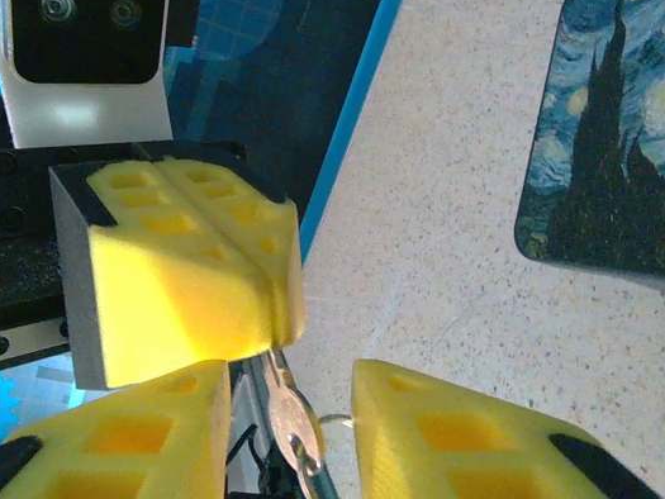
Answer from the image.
Give the lateral move that would center the gripper on the silver key seen at 295,421. Use meters.
=> Right by 0.001 m.
